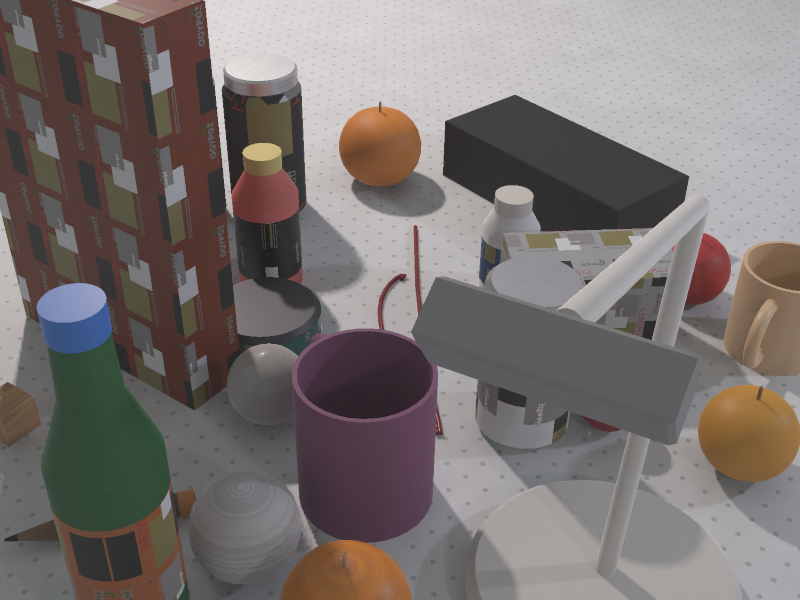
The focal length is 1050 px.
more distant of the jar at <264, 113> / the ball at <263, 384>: jar
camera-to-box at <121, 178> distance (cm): 66.8
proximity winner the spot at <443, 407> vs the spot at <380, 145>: spot at <443, 407>
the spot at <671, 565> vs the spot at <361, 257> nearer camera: spot at <671, 565>
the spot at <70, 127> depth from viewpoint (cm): 67.5
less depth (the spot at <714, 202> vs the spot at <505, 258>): spot at <505, 258>
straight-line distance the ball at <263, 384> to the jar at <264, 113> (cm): 28.4
